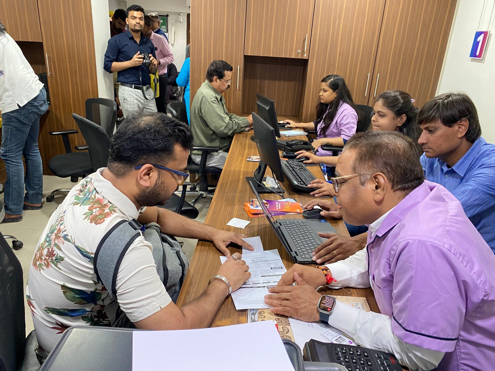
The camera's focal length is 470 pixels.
Which would the camera see as farther away: the computer monitor at (266, 154) or the white form paper at (259, 279)?
The computer monitor
i need the depth for the black eyeglasses at (168, 169)
1.36 metres
Looking at this photo, what's the depth of the monitor stand at (261, 179)?
2.18 metres
